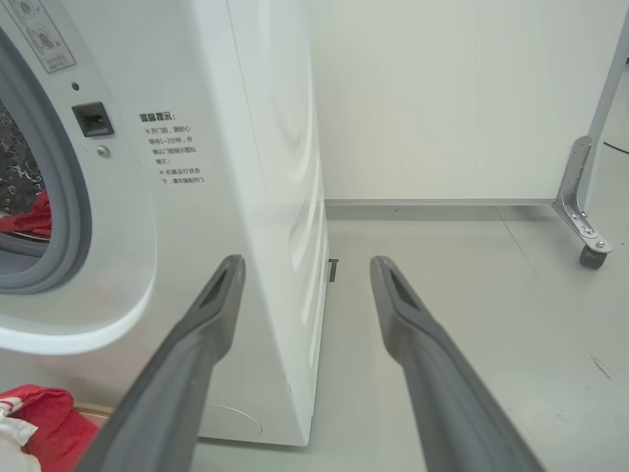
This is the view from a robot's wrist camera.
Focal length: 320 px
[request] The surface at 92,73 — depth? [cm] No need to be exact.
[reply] Looks like 19 centimeters.
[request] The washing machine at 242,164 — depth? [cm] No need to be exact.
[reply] Looks like 21 centimeters.
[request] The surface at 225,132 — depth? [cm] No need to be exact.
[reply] Looks like 19 centimeters.
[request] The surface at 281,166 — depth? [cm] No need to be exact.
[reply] Looks like 33 centimeters.
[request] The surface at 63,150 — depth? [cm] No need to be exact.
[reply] Looks like 22 centimeters.
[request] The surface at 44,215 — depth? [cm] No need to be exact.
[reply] Looks like 39 centimeters.
